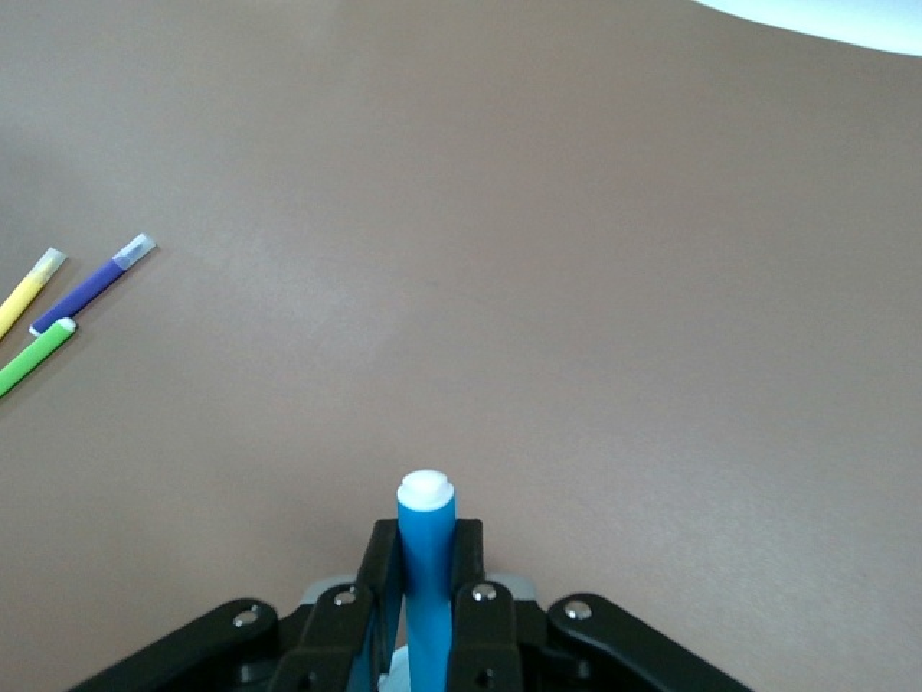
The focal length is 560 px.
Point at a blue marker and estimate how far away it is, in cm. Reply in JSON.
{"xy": [104, 277], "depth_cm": 49.4}
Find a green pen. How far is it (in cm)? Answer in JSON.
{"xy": [62, 330], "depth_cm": 48.2}
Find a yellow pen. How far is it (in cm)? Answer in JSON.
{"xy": [23, 294], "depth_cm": 51.0}
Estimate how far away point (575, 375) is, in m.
0.369
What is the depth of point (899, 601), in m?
0.286
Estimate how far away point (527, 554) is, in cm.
33.8
